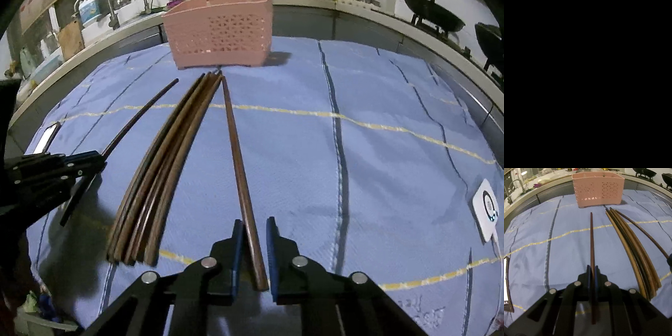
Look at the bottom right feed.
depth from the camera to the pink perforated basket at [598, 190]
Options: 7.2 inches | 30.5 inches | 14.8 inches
7.2 inches

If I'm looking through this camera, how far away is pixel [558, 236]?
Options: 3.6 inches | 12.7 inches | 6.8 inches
6.8 inches

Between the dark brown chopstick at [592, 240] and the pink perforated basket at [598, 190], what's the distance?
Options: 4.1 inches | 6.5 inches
6.5 inches

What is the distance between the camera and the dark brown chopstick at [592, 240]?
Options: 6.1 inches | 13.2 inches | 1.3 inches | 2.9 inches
6.1 inches

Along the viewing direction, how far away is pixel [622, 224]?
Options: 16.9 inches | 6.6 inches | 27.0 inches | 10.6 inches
6.6 inches

